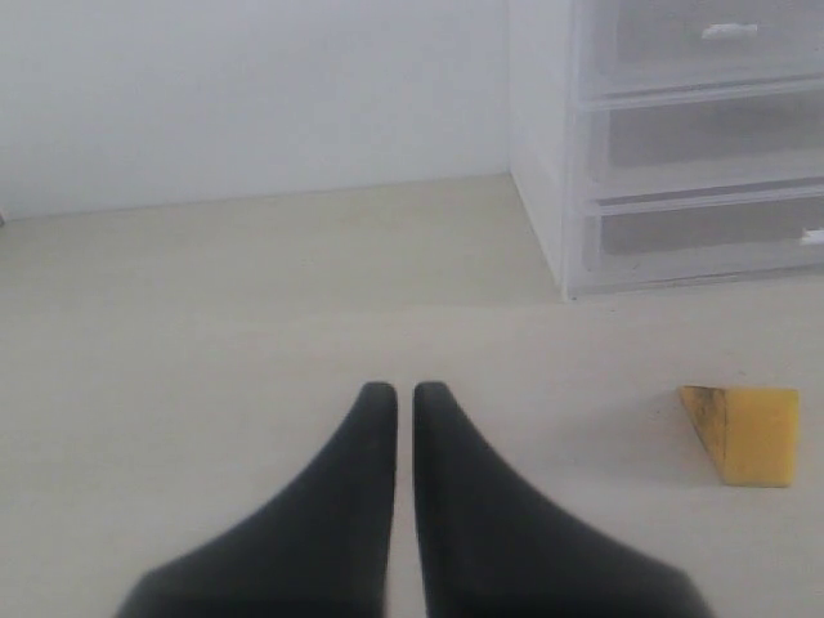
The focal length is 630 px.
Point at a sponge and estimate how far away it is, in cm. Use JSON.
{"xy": [747, 434], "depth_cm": 31.2}
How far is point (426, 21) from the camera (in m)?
0.60
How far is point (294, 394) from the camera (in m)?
0.42
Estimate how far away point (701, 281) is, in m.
0.47
